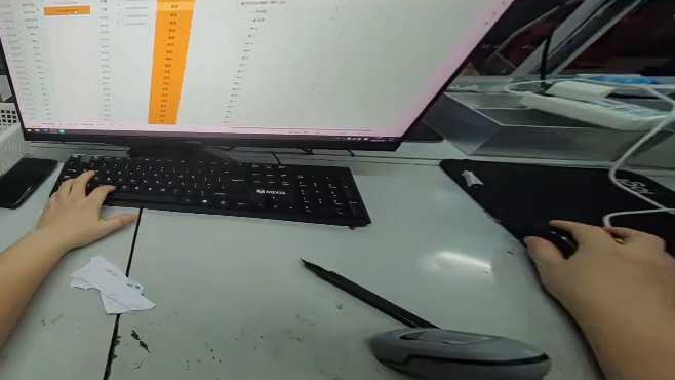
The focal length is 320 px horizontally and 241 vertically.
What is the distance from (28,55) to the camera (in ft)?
0.99

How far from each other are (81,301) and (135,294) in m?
0.06

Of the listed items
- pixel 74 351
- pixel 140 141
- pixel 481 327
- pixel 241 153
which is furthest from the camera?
pixel 241 153

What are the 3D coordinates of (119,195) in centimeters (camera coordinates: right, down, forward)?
(-26.0, 0.8, 41.9)

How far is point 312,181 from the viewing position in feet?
1.89

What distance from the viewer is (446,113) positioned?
36.79 inches

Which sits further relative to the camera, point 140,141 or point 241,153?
point 241,153

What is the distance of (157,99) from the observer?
418 mm

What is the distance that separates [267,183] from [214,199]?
9.2cm

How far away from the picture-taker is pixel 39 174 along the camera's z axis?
1.335 feet

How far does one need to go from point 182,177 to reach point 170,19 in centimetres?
27.3

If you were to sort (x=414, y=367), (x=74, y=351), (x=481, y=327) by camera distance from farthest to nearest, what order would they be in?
(x=481, y=327), (x=414, y=367), (x=74, y=351)

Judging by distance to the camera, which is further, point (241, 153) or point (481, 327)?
point (241, 153)

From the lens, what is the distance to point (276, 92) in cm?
48.0

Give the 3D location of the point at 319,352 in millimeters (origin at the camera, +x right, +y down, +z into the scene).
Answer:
(-8, 200, 362)

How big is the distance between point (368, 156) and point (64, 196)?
0.58 m

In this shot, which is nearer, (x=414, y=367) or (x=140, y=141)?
(x=414, y=367)

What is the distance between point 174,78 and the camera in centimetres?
40.8

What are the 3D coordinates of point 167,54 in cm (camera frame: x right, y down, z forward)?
(-16.6, -22.2, 38.1)

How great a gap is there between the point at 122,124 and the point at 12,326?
1.239ft

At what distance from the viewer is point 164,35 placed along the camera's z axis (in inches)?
14.26

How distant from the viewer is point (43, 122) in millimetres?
370

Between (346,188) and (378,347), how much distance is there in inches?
11.17
